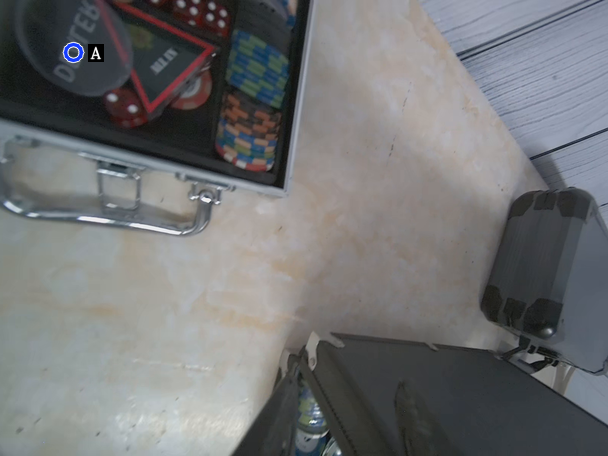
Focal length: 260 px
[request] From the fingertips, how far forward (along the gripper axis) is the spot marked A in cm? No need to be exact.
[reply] 11
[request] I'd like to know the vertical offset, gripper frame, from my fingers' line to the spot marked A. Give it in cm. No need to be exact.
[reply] 11 up
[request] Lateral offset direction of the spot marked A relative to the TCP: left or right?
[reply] left
